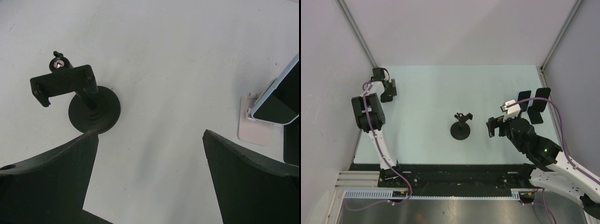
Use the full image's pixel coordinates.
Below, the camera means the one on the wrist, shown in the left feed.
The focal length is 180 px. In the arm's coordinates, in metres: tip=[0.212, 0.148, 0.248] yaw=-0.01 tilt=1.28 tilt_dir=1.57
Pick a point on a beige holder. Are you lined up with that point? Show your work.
Beige holder: at (252, 128)
Where the gripper would land if lowered vertically: (153, 166)
Gap right in the image: about 0.212 m
Gap up in the image: about 0.078 m
Image right, in the arm's axes = (cos(yaw), sin(yaw)) = (cos(-0.01), sin(-0.01)) = (1.000, -0.010)
Image up, in the arm's axes = (-sin(yaw), cos(yaw)) = (0.010, 1.000)
Move = gap right * image right + gap up * image up = 0.212 * (1.000, -0.010) + 0.078 * (0.010, 1.000) = (0.213, 0.076) m
Target = tip + move = (0.212, 0.148) + (0.213, 0.076) = (0.425, 0.224) m
Distance to move = sqrt(0.213^2 + 0.076^2) = 0.226 m
Lined up (within 0.02 m)? 0.226 >= 0.02, so no
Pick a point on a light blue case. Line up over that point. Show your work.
Light blue case: at (275, 98)
Where the gripper would land if lowered vertically: (153, 166)
Gap right in the image: about 0.209 m
Gap up in the image: about 0.101 m
Image right, in the arm's axes = (cos(yaw), sin(yaw)) = (cos(-0.01), sin(-0.01)) = (1.000, -0.010)
Image up, in the arm's axes = (-sin(yaw), cos(yaw)) = (0.010, 1.000)
Move = gap right * image right + gap up * image up = 0.209 * (1.000, -0.010) + 0.101 * (0.010, 1.000) = (0.210, 0.099) m
Target = tip + move = (0.212, 0.148) + (0.210, 0.099) = (0.422, 0.247) m
Distance to move = sqrt(0.210^2 + 0.099^2) = 0.232 m
Already lined up (within 0.02 m)? 0.232 >= 0.02, so no
